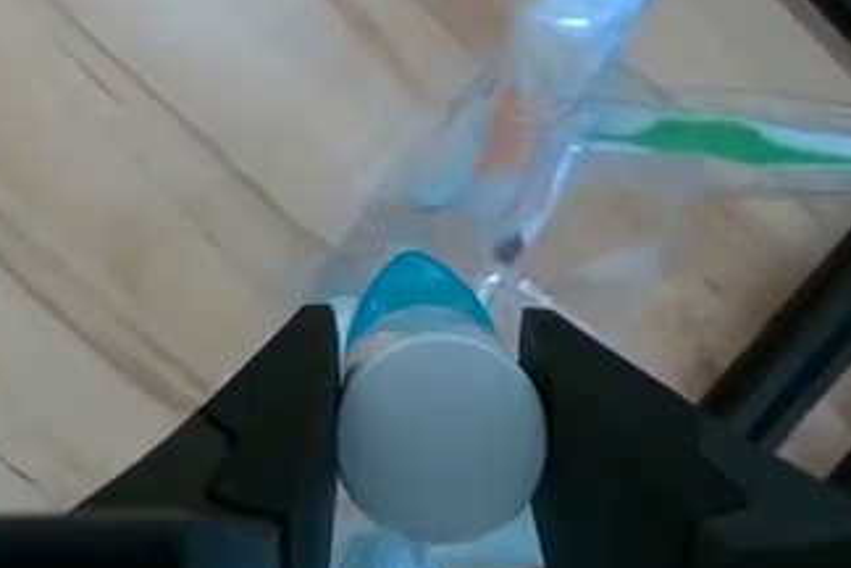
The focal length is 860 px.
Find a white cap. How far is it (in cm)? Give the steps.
Position in the image: (442, 416)
Endpoints: (441, 330), (441, 540)
Span in pixels = 540 - 330 = 210 px
Actual span ~ 2.2 cm
Distance from the camera = focal length * actual span / span in pixels = 860 * 2.2 / 210 = 9.0 cm
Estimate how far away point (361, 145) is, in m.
0.276
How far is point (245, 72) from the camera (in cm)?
27.1
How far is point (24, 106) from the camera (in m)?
0.264
